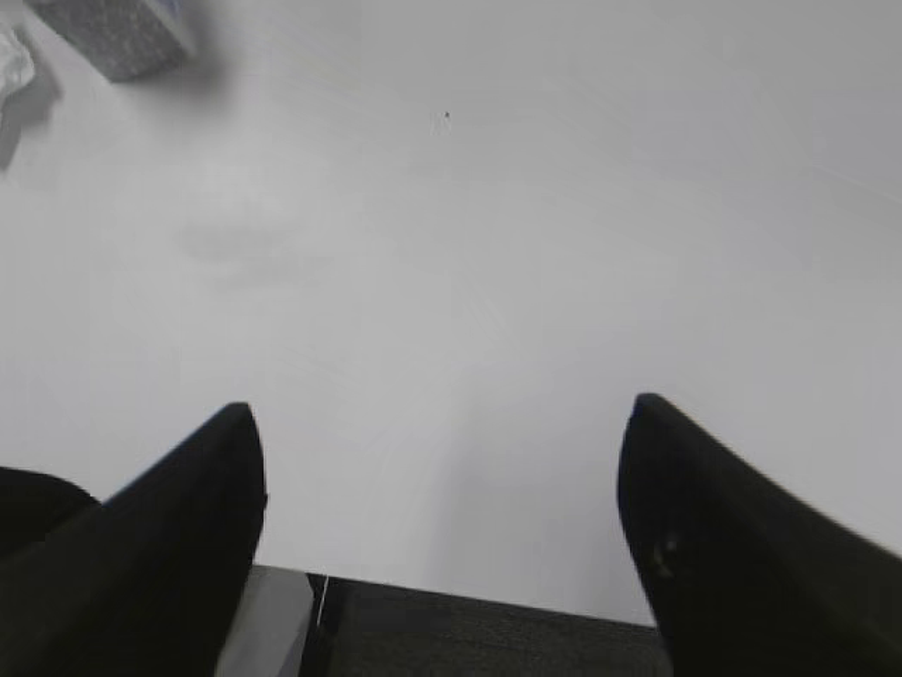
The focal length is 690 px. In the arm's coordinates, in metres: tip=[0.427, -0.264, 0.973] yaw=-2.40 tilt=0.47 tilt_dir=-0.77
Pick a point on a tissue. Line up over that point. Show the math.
Tissue: at (17, 66)
Where the gripper would land: (452, 386)
Offset right in the picture ≈ -0.183 m
Offset up in the picture ≈ 0.139 m
Picture right, in the arm's axes = (cos(yaw), sin(yaw)) = (cos(-2.40), sin(-2.40)) = (-0.737, -0.675)
Picture up, in the arm's axes = (-sin(yaw), cos(yaw)) = (0.675, -0.737)
Move = offset right * picture right + offset up * picture up = -0.183 * (-0.737, -0.675) + 0.139 * (0.675, -0.737) = (0.229, 0.021) m
New position = tip + move = (0.427, -0.264) + (0.229, 0.021) = (0.656, -0.243) m
Length of the move = sqrt(0.229^2 + 0.021^2) = 0.230 m
Lined up before the move (within 0.02 m)? 0.230 >= 0.02, so no
